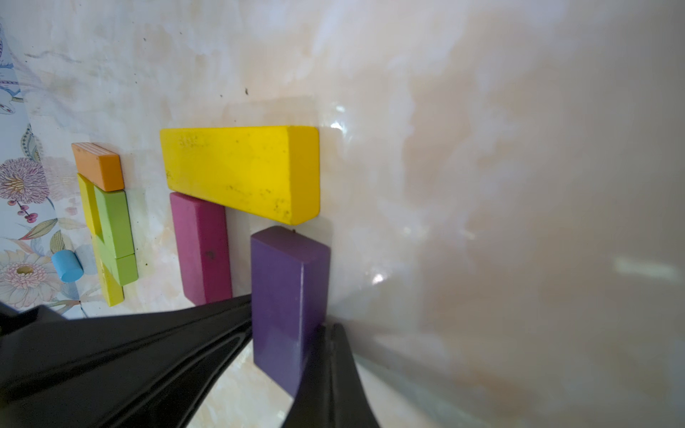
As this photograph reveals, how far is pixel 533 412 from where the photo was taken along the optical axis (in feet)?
0.210

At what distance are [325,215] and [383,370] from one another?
5.8 centimetres

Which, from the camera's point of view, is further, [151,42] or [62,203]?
[62,203]

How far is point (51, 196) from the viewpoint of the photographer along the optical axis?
50.2 centimetres

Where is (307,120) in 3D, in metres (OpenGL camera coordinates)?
(-0.010, 0.029, -0.087)

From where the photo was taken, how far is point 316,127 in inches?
3.34

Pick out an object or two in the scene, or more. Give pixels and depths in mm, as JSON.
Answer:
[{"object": "orange block", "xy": [98, 167], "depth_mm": 201}, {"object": "lime green blocks", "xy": [112, 223], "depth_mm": 215}, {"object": "blue cylinder", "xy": [67, 264], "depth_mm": 432}]

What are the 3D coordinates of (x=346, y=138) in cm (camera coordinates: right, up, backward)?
(0.4, 2.1, -7.9)

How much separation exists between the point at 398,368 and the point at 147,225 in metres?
0.218

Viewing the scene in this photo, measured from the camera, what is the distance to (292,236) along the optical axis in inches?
3.72

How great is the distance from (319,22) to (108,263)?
30.0cm

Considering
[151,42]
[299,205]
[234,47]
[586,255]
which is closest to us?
[586,255]

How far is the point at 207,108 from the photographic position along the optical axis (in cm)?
12.2

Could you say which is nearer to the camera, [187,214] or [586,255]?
[586,255]

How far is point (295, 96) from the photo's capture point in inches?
3.46

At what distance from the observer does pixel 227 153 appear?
0.091 meters

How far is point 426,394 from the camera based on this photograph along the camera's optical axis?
0.267 feet

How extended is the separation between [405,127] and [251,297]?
0.296ft
